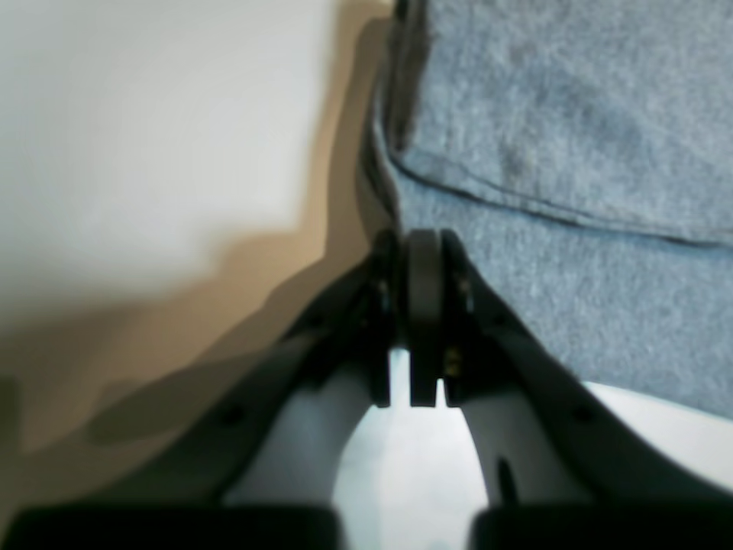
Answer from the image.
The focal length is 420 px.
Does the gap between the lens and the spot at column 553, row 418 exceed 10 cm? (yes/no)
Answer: no
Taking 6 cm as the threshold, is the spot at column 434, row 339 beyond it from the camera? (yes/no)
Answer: yes
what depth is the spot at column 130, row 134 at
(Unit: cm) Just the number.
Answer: 12
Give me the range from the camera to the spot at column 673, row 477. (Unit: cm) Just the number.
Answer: 5
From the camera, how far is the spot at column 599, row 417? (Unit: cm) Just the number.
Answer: 6
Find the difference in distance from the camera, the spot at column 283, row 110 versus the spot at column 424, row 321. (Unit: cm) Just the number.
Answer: 3
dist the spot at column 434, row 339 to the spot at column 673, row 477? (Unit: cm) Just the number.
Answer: 5
